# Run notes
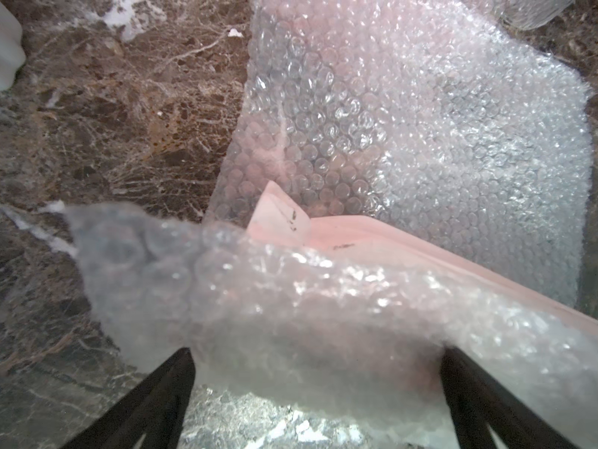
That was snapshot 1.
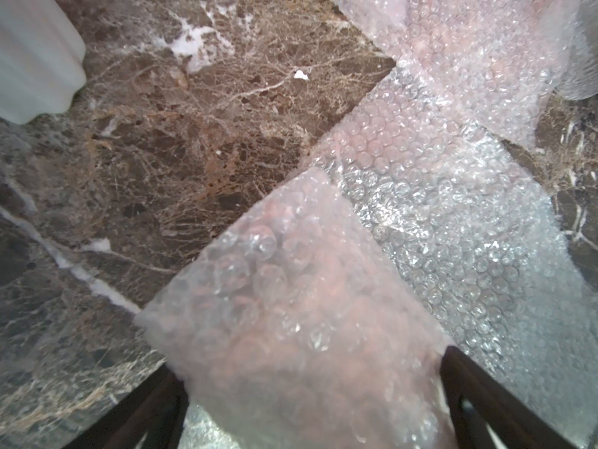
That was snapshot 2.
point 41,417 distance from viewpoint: 12.2cm
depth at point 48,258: 12.6cm
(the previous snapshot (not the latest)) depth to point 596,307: 20.4cm
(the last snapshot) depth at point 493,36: 19.3cm
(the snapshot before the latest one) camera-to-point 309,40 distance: 17.0cm
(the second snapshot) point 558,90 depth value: 20.9cm
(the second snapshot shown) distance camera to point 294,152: 15.4cm
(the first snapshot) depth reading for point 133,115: 15.2cm
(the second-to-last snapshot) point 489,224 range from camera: 18.8cm
